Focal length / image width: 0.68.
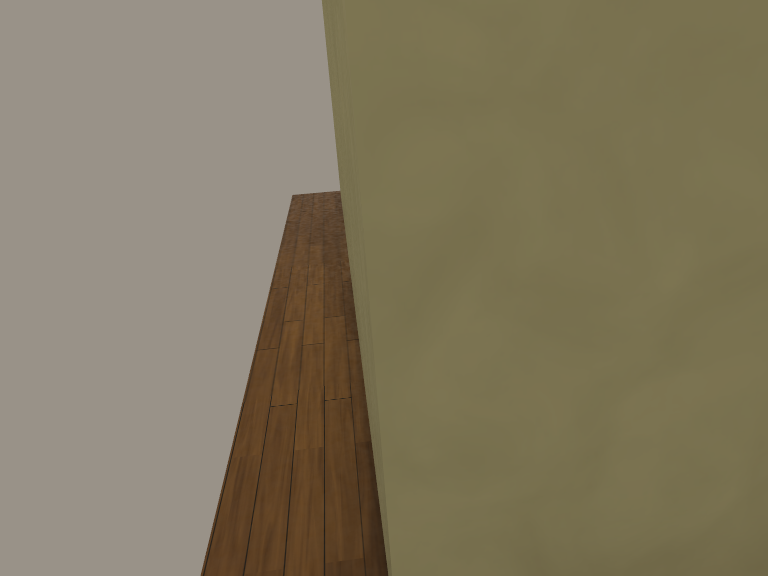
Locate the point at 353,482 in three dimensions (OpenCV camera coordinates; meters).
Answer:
(-0.117, 0.749, 2.023)

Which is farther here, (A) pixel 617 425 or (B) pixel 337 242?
(B) pixel 337 242

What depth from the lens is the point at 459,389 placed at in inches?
42.79

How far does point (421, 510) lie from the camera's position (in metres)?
1.21

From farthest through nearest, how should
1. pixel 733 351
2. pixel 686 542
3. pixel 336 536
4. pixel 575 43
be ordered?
pixel 336 536
pixel 686 542
pixel 733 351
pixel 575 43

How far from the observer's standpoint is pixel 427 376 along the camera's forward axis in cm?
106.6

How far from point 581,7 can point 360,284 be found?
88.7cm

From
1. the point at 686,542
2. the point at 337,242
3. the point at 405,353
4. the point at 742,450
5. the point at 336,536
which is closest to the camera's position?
the point at 405,353

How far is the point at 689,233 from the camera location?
1001mm

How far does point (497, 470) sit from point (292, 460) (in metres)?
1.20

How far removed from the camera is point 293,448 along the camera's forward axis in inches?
87.60

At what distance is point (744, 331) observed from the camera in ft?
3.62

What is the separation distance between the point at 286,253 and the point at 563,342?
12.142 feet

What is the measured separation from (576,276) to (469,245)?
0.23 m

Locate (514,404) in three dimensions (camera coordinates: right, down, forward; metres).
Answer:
(0.277, 0.248, 1.117)

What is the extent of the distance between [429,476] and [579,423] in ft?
1.15

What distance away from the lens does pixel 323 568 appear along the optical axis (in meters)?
1.69

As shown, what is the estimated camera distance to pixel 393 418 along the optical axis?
109.8cm

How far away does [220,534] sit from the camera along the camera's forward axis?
1.84 metres

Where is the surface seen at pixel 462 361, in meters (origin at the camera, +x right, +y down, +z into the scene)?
(0.159, 0.148, 1.061)

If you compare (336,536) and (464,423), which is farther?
(336,536)

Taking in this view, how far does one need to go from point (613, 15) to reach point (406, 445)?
34.84 inches
